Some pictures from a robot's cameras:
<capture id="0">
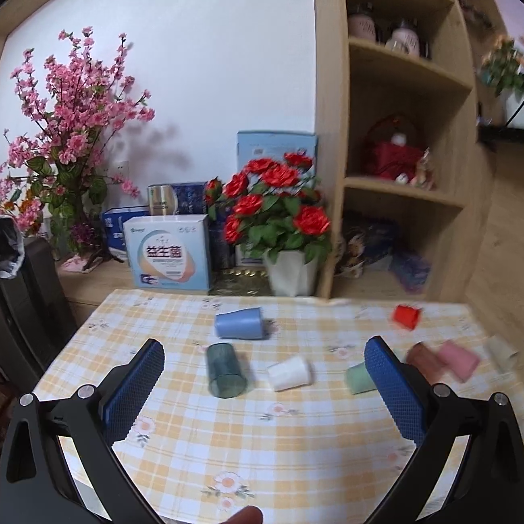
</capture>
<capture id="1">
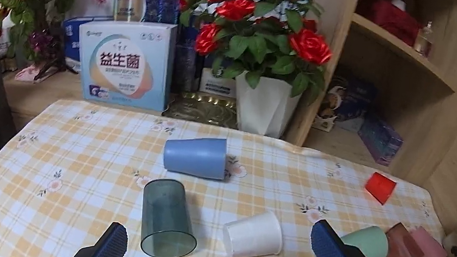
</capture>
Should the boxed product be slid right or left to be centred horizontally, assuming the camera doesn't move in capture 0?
right
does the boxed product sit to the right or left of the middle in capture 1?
left
